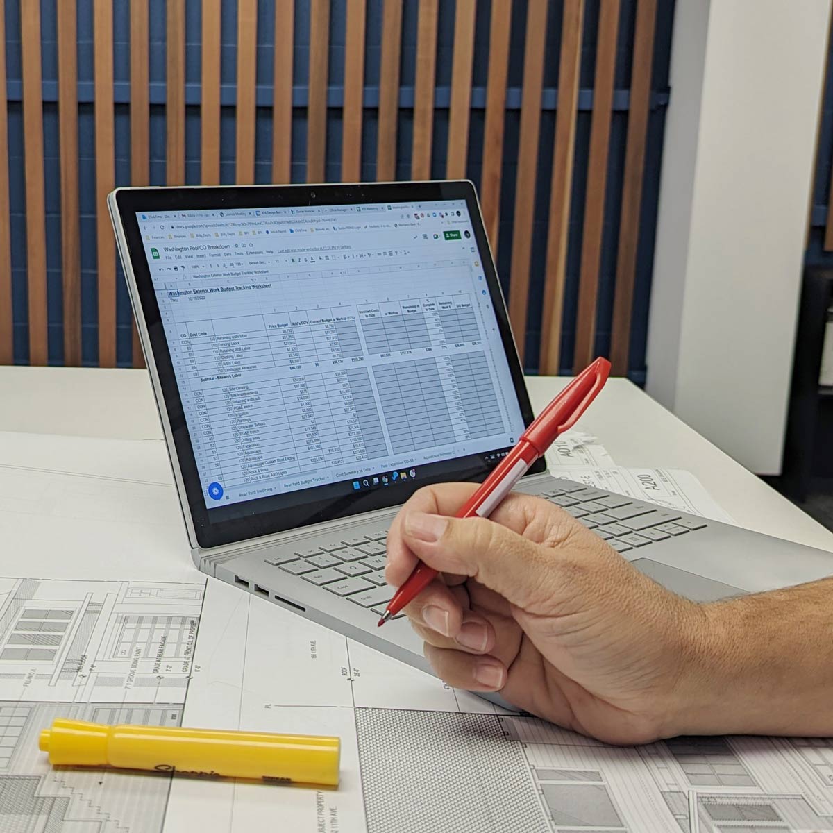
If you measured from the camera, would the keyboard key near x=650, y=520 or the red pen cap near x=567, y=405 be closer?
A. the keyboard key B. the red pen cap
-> B.
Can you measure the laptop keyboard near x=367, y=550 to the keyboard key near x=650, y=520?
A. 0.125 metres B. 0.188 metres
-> B.
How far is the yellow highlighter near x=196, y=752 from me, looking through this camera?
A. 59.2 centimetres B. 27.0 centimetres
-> A.
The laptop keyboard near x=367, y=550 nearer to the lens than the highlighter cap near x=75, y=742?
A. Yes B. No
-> B.
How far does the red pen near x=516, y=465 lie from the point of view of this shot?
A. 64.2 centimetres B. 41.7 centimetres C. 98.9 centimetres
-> A.
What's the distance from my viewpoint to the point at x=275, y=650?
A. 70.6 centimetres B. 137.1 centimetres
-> A.
